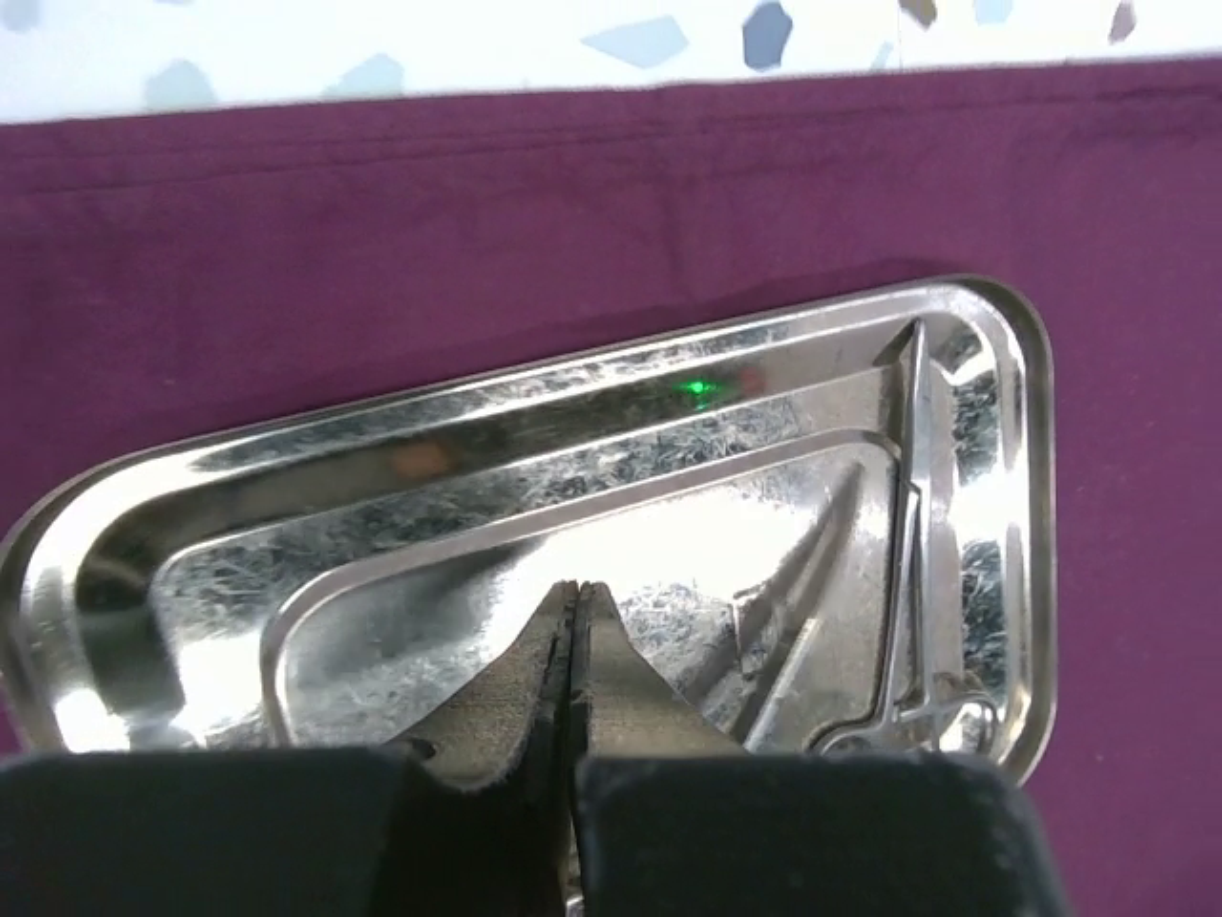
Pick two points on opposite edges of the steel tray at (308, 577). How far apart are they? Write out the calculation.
Physical size: about 25.1 cm
Opposite edges: (18, 528), (1053, 528)
Apparent size = 1053 - 18 = 1035 px
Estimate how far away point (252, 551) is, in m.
0.147
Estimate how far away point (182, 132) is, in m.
0.132
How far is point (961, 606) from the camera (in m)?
0.215
